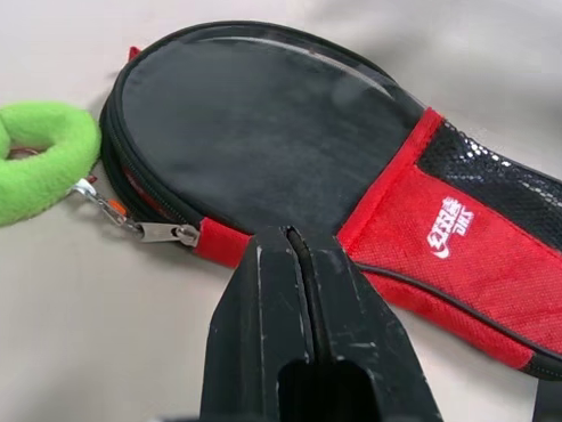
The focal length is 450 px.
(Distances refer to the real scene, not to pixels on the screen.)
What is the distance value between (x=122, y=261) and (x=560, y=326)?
0.602 feet

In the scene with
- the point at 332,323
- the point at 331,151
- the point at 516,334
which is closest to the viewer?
the point at 332,323

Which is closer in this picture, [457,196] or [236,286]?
[236,286]

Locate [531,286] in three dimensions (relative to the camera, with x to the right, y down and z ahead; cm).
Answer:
(10.7, 3.2, 20.0)

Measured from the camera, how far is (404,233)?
0.203 m

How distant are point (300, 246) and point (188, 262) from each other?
12.7 centimetres

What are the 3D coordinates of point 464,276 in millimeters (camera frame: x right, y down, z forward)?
(77, 28, 195)

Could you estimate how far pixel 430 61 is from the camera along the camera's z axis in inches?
13.74

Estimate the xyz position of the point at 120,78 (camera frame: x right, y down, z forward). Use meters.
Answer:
(-0.085, -0.070, 0.231)

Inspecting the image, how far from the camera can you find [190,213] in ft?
0.621

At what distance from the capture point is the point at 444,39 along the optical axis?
0.376m

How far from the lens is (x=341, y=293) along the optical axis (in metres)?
0.070

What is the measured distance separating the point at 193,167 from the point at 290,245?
13.6 cm

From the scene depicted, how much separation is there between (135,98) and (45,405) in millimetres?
146

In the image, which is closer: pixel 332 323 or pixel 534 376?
pixel 332 323

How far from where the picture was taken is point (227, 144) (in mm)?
224

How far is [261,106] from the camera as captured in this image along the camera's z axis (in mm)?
249

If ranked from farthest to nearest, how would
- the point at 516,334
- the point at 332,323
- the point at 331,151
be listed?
the point at 331,151
the point at 516,334
the point at 332,323

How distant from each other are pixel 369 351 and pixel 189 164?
0.527 ft

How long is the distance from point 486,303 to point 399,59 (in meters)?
0.215

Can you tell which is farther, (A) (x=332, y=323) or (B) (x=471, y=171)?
(B) (x=471, y=171)

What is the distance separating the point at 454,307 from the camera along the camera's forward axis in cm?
18.7

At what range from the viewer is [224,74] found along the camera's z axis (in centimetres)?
25.8
